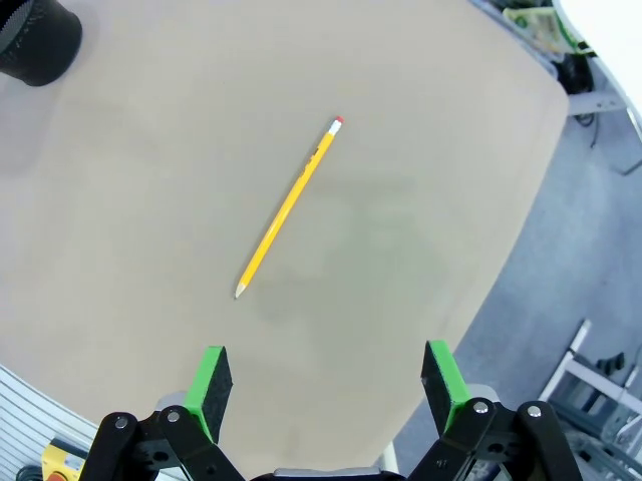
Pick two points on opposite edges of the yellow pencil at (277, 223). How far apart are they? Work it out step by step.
Actual size: about 18.2 cm
Edge pixels: (235, 295), (340, 116)
Size in pixels = sqrt((340 - 235)^2 + (295 - 116)^2) = 208 px
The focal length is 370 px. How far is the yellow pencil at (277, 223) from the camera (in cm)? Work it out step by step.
Depth = focal length * actual size / size in pixels = 370 * 18.2 / 208 = 32.4 cm
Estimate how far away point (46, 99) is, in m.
0.253
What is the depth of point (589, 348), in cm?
166.0
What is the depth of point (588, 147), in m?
1.403
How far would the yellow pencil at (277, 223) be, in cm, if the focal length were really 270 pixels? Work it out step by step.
Depth = focal length * actual size / size in pixels = 270 * 18.2 / 208 = 23.6 cm
